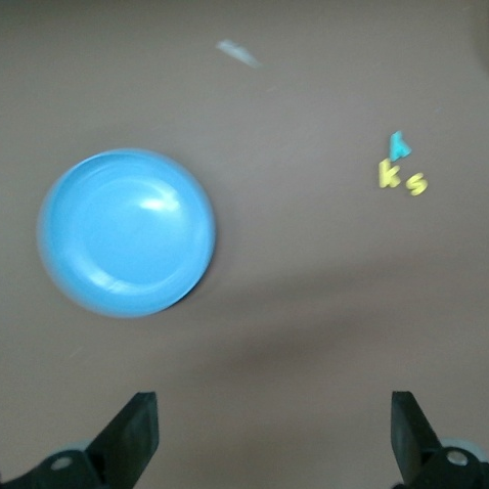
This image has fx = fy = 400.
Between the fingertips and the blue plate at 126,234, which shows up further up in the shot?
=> The blue plate at 126,234.
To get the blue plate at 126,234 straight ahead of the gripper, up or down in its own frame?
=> Up.
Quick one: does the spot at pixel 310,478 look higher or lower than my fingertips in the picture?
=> Lower.
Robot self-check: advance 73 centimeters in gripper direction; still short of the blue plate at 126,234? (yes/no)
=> No.
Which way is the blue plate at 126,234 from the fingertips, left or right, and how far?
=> Left 20.6 centimeters.
